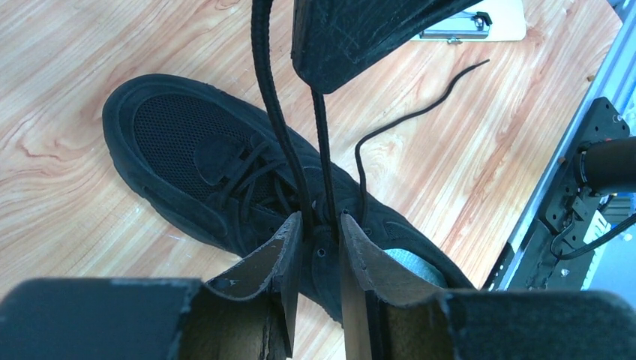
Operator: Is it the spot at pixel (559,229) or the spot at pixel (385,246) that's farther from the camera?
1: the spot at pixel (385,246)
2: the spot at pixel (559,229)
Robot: 2
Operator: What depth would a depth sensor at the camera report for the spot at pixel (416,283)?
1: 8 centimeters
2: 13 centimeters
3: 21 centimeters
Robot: 1
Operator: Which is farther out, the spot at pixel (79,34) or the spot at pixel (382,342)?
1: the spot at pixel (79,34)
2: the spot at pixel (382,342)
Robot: 1
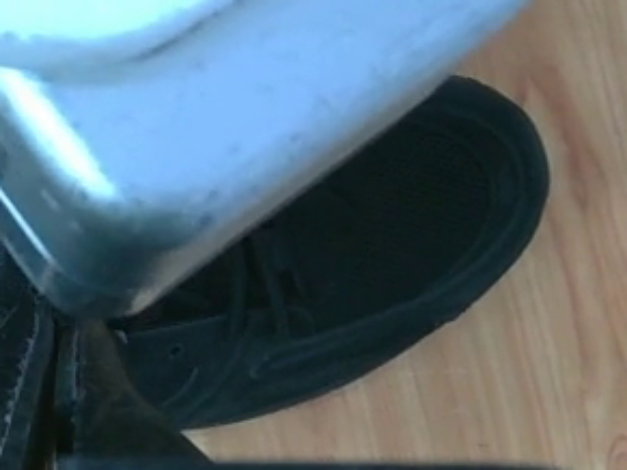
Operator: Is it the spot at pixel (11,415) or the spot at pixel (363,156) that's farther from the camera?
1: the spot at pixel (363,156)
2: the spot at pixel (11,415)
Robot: 1
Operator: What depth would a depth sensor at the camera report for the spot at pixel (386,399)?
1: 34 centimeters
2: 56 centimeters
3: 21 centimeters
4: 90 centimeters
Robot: 1
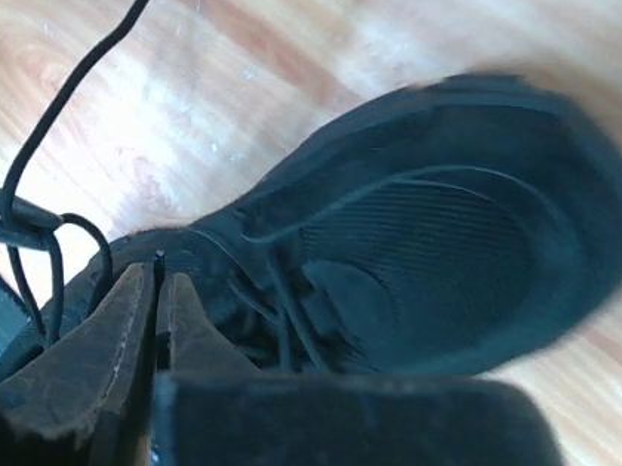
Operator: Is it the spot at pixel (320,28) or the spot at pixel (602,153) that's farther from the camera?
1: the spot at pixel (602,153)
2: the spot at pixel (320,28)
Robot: 2
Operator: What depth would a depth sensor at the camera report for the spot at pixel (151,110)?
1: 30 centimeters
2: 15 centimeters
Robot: 1
